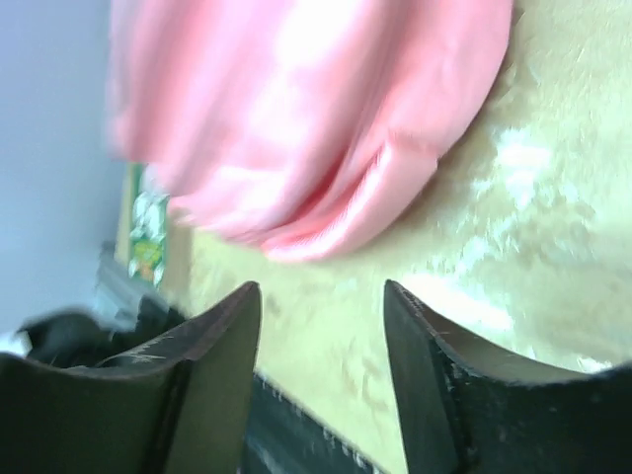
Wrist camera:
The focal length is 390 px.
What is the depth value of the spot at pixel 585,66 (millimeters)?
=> 197 millimeters.
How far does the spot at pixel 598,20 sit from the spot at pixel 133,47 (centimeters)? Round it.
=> 26 centimeters.
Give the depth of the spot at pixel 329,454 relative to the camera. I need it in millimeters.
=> 309 millimeters.
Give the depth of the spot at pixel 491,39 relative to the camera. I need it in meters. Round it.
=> 0.21 meters.
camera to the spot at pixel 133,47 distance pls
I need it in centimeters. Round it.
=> 24 centimeters.
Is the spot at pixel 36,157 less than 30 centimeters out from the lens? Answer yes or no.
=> No.
